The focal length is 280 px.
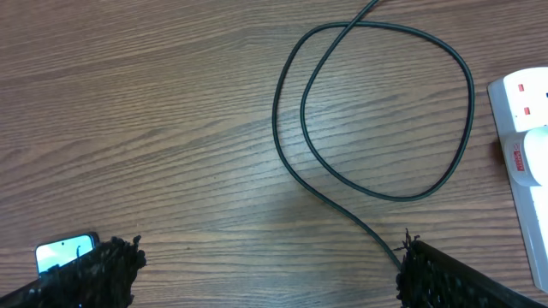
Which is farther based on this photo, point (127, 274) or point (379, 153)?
point (379, 153)

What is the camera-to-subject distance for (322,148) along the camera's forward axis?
0.966 ft

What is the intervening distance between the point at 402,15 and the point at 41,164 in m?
0.450

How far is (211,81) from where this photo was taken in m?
0.315

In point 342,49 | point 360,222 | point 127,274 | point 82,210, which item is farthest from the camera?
point 82,210

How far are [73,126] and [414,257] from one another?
1.247 ft

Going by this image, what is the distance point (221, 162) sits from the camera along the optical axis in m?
0.307

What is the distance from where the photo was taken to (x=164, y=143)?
1.037ft

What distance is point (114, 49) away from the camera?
333mm

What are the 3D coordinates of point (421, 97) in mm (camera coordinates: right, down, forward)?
(156, -57, 286)

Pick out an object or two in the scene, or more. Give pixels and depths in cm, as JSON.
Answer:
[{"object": "white socket strip", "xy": [524, 128], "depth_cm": 24.7}]

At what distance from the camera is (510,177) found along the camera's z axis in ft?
0.877

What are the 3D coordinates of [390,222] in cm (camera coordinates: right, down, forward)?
(12.0, 7.1, 28.1)

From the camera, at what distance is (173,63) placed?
1.056 feet

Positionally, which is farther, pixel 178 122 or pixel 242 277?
pixel 178 122

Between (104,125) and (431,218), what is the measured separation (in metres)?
0.375

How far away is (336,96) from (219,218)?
182 mm

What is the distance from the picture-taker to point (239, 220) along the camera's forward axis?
300 millimetres
